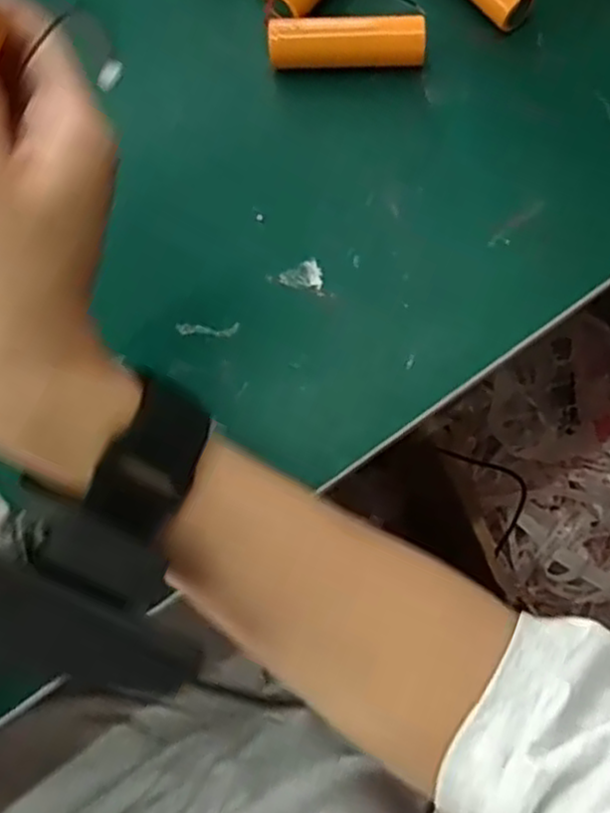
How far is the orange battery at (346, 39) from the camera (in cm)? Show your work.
Edge pixels: (266, 43), (426, 40)
Physical span ≈ 7.4 cm
Span in pixels = sqrt((426 - 266)^2 + (43 - 40)^2) = 160 px
Focal length ≈ 740 px
Depth = focal length * physical span / span in pixels = 740 * 7.4 / 160 = 34.2 cm
